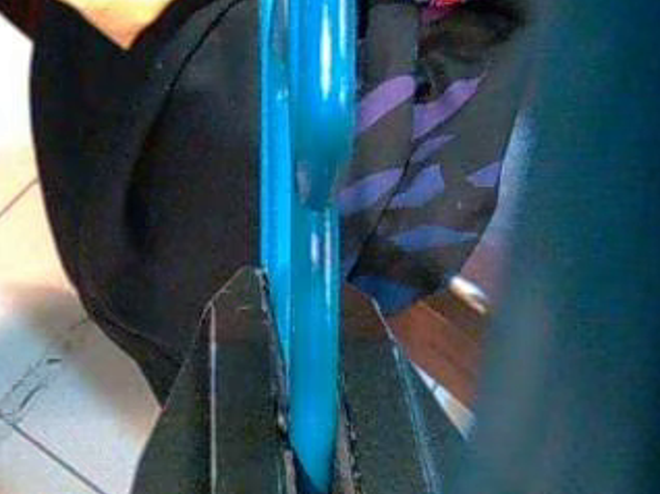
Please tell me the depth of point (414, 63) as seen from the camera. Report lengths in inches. It's 12.5 inches away.
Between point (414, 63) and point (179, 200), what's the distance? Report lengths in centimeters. Looks like 10.3 centimeters.
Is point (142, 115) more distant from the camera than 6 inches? yep
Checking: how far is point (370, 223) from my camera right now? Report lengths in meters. 0.310 meters, roughly.
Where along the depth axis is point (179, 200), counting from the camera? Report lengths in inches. About 12.8 inches from the camera.
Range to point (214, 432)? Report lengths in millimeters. Maybe 72 millimeters.
